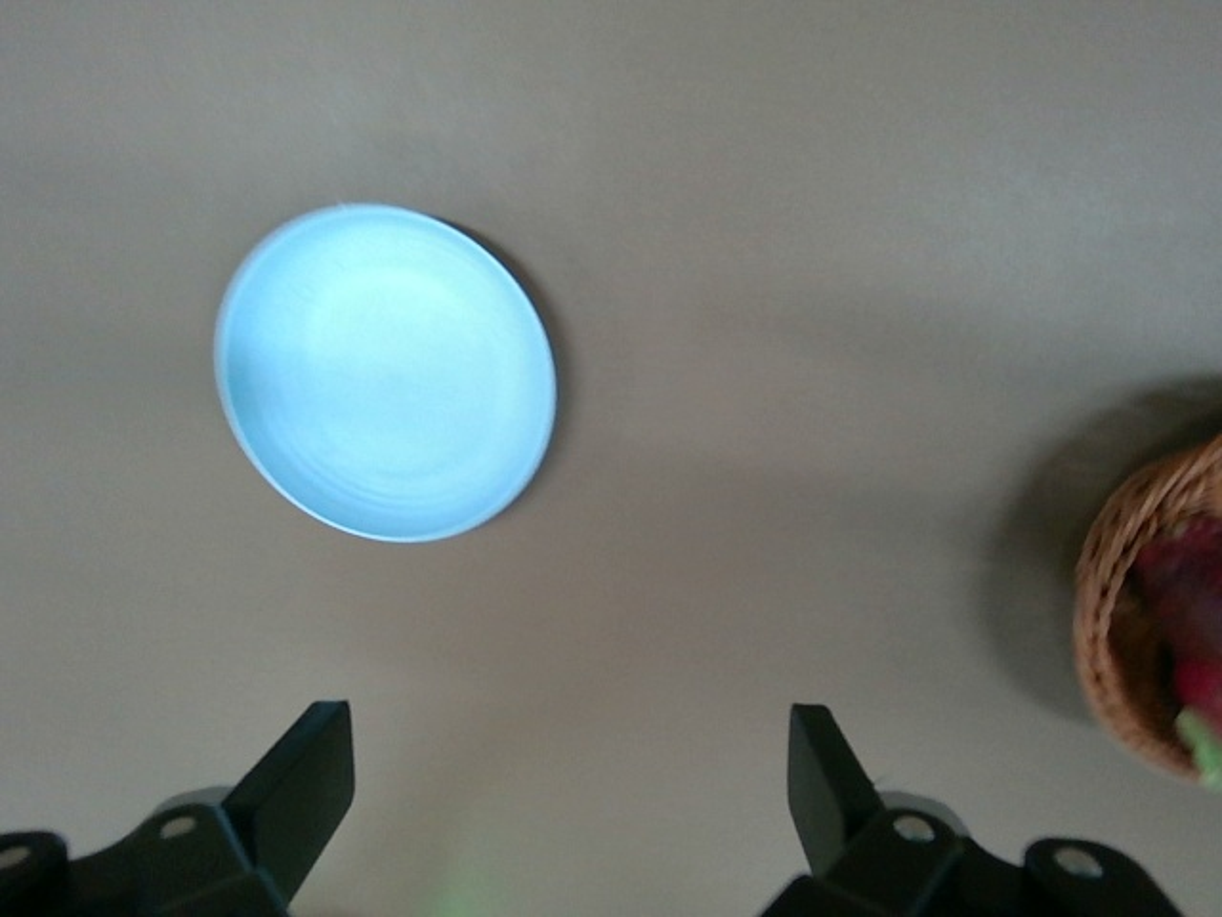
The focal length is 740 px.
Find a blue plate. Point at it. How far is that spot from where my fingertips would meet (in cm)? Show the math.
Where the fingertips would meet: pixel (570, 746), depth ≈ 16.4 cm
Blue plate: pixel (388, 371), depth ≈ 44.9 cm
Ahead = object depth - fingertip depth = 44.9 - 16.4 = 28.5 cm
Right of the fingertips ≈ -12.8 cm
Down from the fingertips ≈ -12.0 cm
Total distance = √(ahead² + right² + down²) = √(28.5² + (-12.8)² + (-12.0)²) = 33.5 cm
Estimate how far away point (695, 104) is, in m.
0.399
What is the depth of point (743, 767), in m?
0.537
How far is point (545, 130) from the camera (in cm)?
40.7
